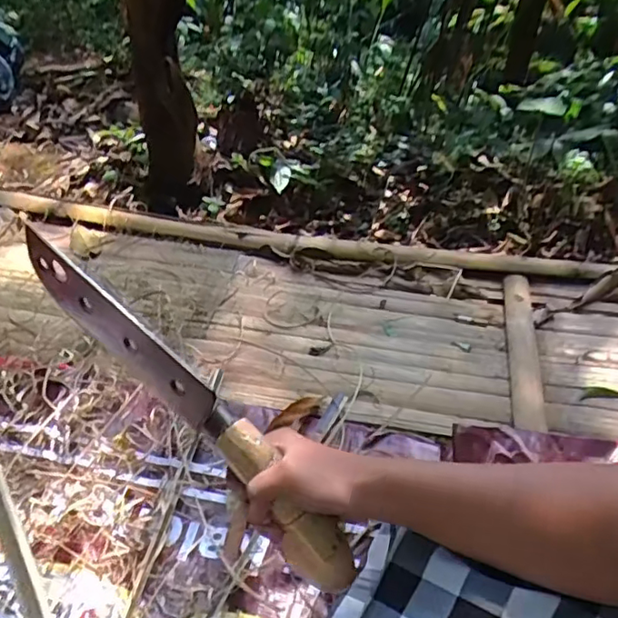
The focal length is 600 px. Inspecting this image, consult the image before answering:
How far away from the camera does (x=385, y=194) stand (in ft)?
6.621

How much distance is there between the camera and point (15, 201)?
41.59 inches

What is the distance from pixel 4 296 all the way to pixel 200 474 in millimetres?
458

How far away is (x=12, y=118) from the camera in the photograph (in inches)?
91.21

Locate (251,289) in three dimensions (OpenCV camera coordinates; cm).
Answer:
(-8.9, -3.0, 92.3)

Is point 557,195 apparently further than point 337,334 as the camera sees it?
Yes

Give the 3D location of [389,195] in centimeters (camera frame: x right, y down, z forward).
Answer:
(27.1, -38.1, 201.0)

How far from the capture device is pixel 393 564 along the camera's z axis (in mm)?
452

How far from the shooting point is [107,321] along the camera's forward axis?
48.3 centimetres

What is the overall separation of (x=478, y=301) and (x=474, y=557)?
0.534 meters

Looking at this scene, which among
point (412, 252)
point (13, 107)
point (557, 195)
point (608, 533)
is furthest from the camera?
point (13, 107)

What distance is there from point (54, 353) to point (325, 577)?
522 mm

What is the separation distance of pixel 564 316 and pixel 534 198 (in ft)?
3.138

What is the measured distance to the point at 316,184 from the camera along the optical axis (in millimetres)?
1845

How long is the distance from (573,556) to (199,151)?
1.659m

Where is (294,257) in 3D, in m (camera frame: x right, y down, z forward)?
(-0.024, -0.083, 0.963)

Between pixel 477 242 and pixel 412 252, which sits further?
pixel 477 242

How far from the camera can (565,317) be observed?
2.902ft

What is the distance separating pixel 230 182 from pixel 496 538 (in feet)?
5.221

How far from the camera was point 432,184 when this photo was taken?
194.0 centimetres

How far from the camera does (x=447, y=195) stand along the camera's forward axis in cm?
186.7

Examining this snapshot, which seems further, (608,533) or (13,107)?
(13,107)

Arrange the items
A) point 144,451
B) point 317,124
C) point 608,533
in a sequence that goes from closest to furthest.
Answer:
point 608,533
point 144,451
point 317,124
